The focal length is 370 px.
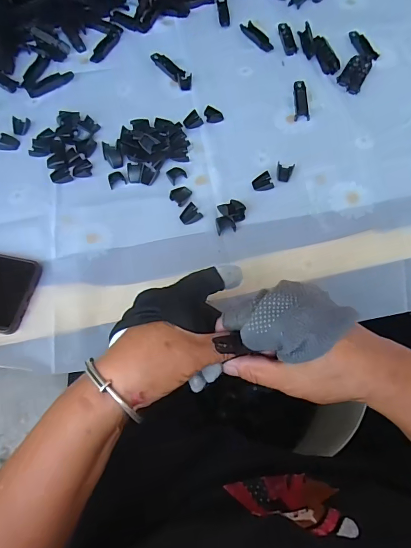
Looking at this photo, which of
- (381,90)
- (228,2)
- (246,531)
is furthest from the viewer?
(228,2)

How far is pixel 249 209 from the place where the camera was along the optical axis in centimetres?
41.5

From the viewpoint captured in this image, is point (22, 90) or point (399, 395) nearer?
point (399, 395)

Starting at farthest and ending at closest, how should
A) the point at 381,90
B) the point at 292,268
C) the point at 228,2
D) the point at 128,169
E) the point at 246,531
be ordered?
the point at 228,2 > the point at 381,90 > the point at 128,169 > the point at 292,268 > the point at 246,531

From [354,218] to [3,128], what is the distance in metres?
0.44

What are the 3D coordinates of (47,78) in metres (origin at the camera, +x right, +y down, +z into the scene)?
(-0.213, -0.264, 0.507)

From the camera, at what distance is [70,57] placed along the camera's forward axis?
527 mm

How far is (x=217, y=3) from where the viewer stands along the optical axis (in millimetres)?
567

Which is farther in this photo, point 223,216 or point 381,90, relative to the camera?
point 381,90

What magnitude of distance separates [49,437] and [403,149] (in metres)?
0.47

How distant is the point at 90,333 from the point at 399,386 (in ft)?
0.87

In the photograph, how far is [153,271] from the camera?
39.1cm

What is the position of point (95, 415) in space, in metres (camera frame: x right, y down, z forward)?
(-0.072, 0.093, 0.246)

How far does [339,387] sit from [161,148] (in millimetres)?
333

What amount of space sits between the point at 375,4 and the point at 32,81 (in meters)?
0.51

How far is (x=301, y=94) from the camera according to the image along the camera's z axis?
1.562 ft

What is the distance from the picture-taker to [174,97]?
1.609 feet

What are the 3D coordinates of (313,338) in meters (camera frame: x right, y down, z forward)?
(0.071, 0.043, 0.247)

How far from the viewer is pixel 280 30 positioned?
1.752ft

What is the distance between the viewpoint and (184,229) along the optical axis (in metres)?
0.41

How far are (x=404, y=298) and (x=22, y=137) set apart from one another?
1.583ft

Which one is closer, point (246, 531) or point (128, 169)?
point (246, 531)

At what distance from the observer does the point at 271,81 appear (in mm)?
501
